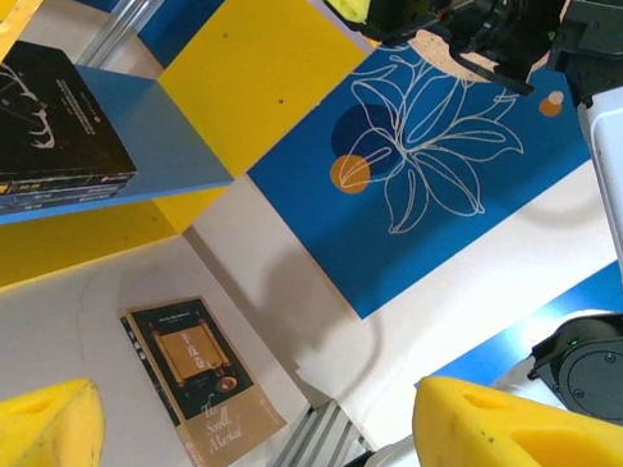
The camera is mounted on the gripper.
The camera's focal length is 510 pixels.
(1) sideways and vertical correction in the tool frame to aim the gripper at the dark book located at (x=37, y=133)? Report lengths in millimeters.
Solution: left by 170 millimetres; down by 40 millimetres
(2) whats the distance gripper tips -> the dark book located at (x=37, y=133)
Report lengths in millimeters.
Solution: around 356 millimetres
